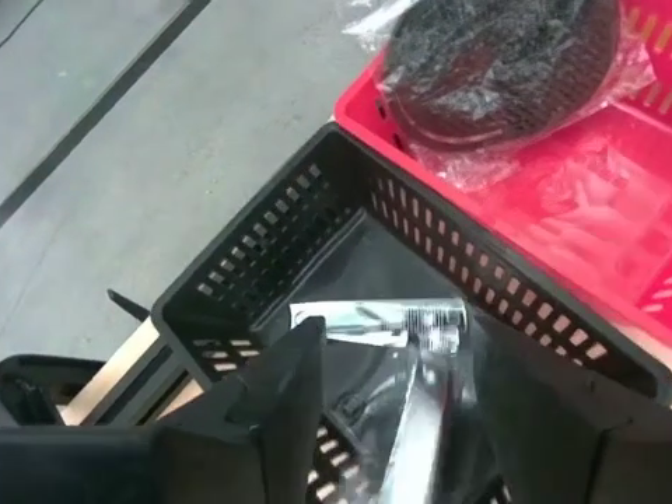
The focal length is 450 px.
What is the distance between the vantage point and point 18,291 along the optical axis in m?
1.49

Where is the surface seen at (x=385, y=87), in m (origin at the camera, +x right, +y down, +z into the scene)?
(0.021, -0.068, 0.187)

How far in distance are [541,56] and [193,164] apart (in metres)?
1.36

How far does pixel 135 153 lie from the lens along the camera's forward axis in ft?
4.96

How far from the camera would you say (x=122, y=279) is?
1.38 meters

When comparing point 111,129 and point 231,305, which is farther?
point 111,129

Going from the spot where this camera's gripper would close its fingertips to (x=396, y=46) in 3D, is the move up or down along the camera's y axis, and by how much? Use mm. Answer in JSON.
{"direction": "up", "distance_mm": 99}

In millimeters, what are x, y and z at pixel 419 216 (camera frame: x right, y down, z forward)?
(34, -14, 183)

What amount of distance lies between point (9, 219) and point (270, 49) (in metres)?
1.06

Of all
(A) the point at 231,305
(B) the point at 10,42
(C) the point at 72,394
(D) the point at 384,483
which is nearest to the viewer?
(D) the point at 384,483

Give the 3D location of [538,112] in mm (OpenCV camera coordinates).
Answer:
(86, -60, 188)

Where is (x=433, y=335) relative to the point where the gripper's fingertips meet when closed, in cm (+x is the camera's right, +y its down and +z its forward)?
(2.4, 1.5, 8.1)

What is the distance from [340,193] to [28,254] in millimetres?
1657

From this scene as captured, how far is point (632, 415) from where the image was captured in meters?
0.06

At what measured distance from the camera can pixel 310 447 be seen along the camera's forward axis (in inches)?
3.34

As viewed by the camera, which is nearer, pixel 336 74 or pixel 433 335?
pixel 433 335

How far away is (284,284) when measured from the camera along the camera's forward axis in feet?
0.74

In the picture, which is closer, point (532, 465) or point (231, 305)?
point (532, 465)

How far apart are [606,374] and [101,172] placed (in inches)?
65.43

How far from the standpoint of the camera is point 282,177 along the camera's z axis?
0.19m

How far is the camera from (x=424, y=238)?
193 mm

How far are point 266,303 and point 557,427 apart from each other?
0.17 metres

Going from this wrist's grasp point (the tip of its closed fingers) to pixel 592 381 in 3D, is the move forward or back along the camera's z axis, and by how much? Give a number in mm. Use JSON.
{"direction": "back", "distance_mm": 39}

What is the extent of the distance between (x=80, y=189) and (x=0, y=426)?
1.53 meters

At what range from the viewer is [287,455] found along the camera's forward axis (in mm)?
69

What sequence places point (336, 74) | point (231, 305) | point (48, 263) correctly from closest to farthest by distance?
point (231, 305) → point (336, 74) → point (48, 263)

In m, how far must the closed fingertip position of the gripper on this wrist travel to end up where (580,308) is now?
0.07
